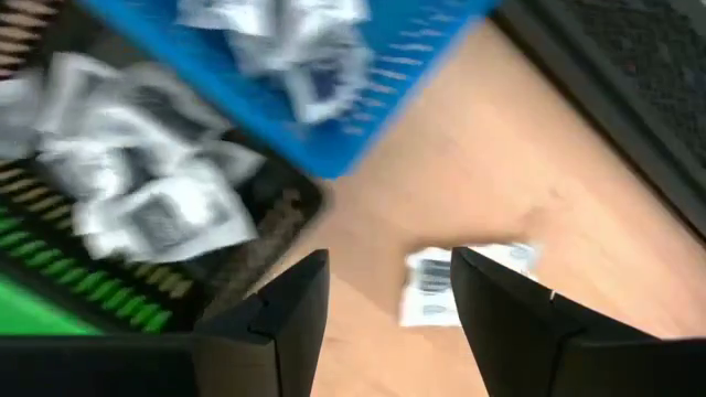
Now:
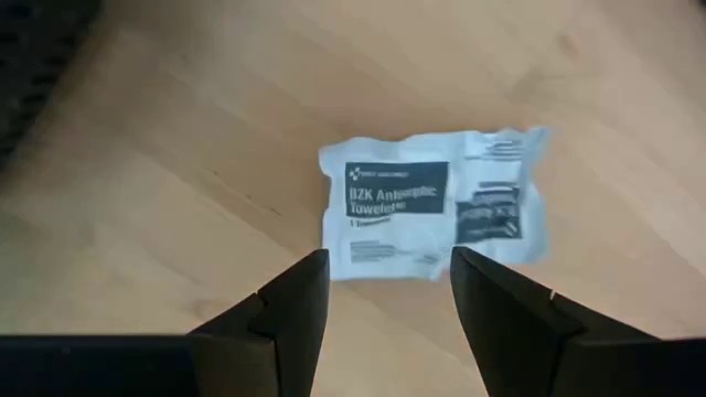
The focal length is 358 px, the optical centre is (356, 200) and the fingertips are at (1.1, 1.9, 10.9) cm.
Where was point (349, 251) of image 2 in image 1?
[421, 310]
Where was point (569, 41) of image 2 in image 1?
[557, 193]
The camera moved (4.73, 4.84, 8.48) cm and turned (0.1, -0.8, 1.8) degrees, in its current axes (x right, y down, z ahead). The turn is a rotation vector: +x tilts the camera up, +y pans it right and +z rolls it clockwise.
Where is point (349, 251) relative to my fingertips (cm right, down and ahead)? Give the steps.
Same point in image 1: (421, 310)
Lens distortion: small
Corrected for the turn = (421, 310) rotated by (-0.1, 0.8, -1.8) degrees = (430, 309)
Disparity in x = 430 - 349 = 81 px
Pixels from centre = 430 - 356 = 74 px
Depth = (focal length × move right - pixels from centre × move ahead) / disparity = (358 × 4.73 - 74 × 8.48) / 81 = (1693.34 - 627.52) / 81 = 1065.82 / 81 = 13.2 cm
Right of the camera = (x - centre x) × depth / focal length = (349 - 356) × 13.2 / 358 = -0.3 cm
Down from the camera = (y - centre y) × depth / focal length = (251 - 200) × 13.2 / 358 = 1.9 cm
Offset = (right, down, depth) - fingertips = (-0.3, 1.9, 13.2) - (1.1, 1.9, 10.9) = (-1.4, 0.0, 2.3) cm
Between the fingers? no
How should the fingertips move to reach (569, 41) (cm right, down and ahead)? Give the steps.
Same point in image 1: (557, 193)
Lens distortion: small
Corrected for the turn = (557, 193) rotated by (-0.1, 0.8, -1.8) degrees = (563, 187)
Disparity in y = 187 - 41 = 146 px
Pixels from centre = 187 - 200 = -13 px
Depth = (focal length × move down - pixels from centre × move ahead) / disparity = (358 × 4.84 - (-13) × 8.48) / 146 = (1732.72 - (-110.24)) / 146 = 1842.96 / 146 = 12.6 cm
Right of the camera = (x - centre x) × depth / focal length = (569 - 356) × 12.6 / 358 = 7.5 cm
Down from the camera = (y - centre y) × depth / focal length = (41 - 200) × 12.6 / 358 = -5.6 cm
Offset = (right, down, depth) - fingertips = (7.5, -5.6, 12.6) - (1.1, 1.9, 10.9) = (6.4, -7.5, 1.7) cm
Between the fingers? no
